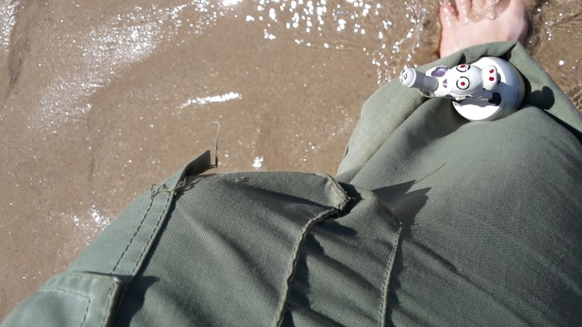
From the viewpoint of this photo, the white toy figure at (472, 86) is 44 cm away.
